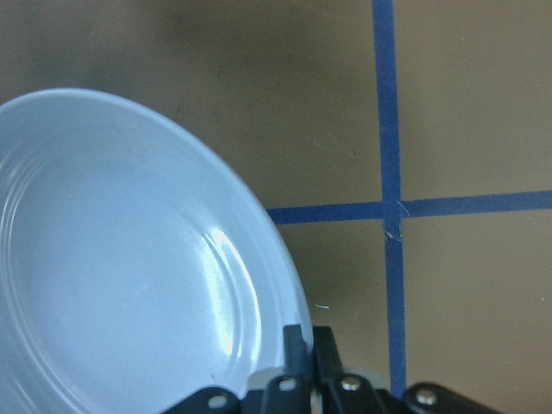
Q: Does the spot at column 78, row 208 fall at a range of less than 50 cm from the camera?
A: yes
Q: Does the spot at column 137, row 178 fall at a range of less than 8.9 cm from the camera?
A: no
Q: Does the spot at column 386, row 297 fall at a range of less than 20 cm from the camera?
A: no
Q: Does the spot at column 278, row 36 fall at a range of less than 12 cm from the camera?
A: no
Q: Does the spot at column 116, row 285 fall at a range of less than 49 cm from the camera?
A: yes
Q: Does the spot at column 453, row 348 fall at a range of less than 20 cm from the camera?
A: no
